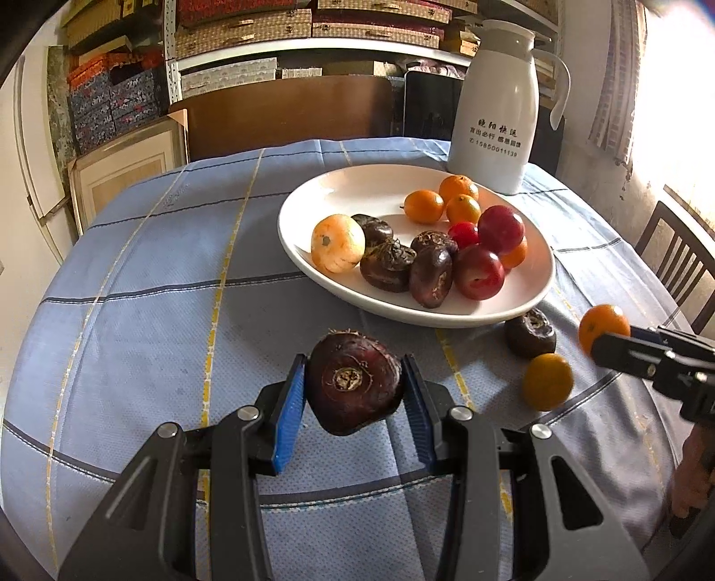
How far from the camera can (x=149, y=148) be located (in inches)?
28.95

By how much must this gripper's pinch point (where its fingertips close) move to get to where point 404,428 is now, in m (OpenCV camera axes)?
(0.029, 0.040, 0.007)

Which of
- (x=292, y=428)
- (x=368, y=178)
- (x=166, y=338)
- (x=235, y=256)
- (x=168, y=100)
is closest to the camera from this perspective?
(x=292, y=428)

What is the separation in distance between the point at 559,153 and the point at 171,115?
1850mm

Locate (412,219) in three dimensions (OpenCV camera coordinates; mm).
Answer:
(60, -76, 267)

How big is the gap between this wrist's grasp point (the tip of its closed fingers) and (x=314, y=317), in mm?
70

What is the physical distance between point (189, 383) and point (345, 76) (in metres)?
1.139

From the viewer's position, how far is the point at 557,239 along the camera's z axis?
29.4 cm

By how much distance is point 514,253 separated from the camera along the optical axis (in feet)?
0.671

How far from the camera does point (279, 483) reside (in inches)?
4.46

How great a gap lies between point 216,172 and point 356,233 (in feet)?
1.177

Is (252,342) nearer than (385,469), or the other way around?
(385,469)

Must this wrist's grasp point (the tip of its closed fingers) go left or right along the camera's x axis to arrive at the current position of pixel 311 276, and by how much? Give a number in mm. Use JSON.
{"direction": "left", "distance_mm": 26}

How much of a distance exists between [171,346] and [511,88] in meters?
0.508

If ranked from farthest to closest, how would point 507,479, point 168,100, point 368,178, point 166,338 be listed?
point 168,100, point 368,178, point 166,338, point 507,479

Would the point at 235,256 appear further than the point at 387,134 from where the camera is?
No

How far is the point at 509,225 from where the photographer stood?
0.173 meters

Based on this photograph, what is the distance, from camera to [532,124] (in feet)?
0.983

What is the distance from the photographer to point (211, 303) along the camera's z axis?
19.7 cm

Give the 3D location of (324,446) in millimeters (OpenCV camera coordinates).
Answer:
(-15, 81, 130)

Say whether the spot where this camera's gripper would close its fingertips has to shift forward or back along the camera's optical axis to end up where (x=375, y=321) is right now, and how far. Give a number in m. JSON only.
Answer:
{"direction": "forward", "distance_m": 0.061}

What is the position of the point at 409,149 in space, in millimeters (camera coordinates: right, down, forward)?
(112, -287, 485)

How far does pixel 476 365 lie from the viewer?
167mm

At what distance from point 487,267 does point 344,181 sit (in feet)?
0.647

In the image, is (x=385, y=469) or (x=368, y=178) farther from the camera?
(x=368, y=178)

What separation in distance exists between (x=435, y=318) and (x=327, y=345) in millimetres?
65

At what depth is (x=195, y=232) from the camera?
0.877 feet
